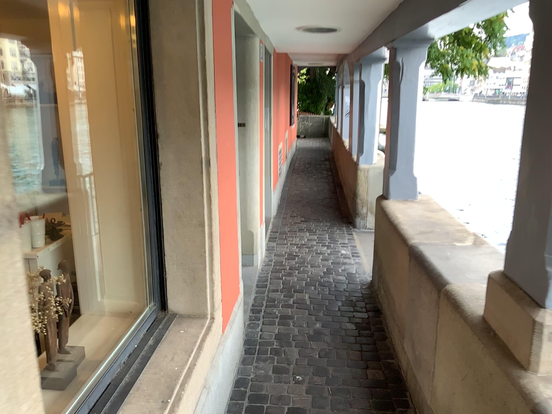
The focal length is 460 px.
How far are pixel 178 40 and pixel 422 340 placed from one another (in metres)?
1.69

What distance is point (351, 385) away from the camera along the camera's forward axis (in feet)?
7.95

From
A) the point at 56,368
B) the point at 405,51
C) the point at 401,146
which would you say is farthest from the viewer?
the point at 401,146

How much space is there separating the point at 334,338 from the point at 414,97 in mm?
1772

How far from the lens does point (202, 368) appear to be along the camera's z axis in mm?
1771

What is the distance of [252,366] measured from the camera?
261 cm

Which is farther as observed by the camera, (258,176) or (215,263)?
(258,176)

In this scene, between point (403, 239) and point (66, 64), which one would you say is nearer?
point (66, 64)

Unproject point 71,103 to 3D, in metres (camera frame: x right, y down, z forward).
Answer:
(-0.85, -0.44, 1.95)

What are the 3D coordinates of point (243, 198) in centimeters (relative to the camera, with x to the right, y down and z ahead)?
(-21, -7, 355)

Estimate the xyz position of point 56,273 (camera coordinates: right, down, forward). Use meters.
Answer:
(-0.77, 0.24, 1.64)

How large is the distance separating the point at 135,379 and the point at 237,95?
6.79 ft

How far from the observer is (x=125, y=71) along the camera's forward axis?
1868 millimetres

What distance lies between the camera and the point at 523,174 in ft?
4.53

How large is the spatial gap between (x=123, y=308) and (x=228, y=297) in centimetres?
53

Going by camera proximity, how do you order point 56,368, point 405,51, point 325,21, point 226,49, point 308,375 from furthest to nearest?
point 325,21
point 405,51
point 308,375
point 226,49
point 56,368

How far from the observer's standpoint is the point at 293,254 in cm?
455

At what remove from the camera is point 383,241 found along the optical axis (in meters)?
3.21

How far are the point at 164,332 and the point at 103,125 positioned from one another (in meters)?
0.91

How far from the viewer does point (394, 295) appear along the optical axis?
2764 mm

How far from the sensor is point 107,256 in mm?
2117

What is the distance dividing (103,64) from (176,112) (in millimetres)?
382

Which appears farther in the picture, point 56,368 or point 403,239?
point 403,239
